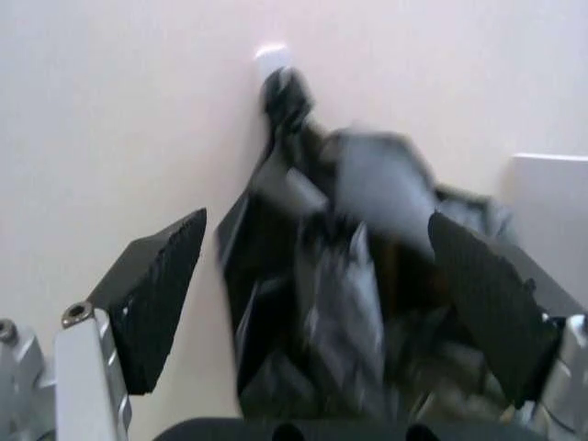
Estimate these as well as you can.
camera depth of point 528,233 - 726 mm.
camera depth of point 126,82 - 355 mm.
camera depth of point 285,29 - 436 mm.
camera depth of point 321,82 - 476 mm.
